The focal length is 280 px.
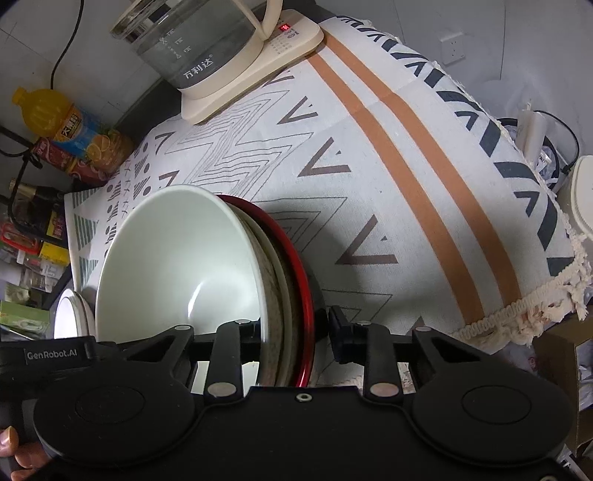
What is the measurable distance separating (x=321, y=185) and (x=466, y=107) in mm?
145

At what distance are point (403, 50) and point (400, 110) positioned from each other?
9.6 centimetres

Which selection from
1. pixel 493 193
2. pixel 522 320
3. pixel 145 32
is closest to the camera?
pixel 522 320

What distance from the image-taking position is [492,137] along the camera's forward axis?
0.169m

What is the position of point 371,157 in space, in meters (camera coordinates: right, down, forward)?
(0.054, -0.069, 0.210)

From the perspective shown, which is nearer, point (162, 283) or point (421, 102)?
point (162, 283)

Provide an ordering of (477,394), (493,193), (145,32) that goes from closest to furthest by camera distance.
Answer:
(477,394) < (493,193) < (145,32)

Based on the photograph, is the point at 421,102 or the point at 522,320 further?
the point at 421,102

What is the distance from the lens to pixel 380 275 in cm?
18.6

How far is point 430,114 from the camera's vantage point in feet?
0.640

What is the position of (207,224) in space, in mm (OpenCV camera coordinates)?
(-56, -11, 154)

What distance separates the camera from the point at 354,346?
0.094 m

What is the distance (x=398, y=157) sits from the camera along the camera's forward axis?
20.0 cm

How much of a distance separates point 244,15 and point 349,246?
30.4 cm

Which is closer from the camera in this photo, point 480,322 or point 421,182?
point 480,322

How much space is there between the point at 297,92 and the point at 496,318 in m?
0.287

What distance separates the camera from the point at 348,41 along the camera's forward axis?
0.264m

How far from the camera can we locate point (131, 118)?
16.01 inches

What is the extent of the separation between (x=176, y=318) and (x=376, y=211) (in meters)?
0.163

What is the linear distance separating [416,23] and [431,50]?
9.9 centimetres

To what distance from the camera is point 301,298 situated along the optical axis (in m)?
0.115

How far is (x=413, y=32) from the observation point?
0.449 m

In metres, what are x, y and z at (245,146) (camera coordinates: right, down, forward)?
(-0.062, -0.103, 0.276)
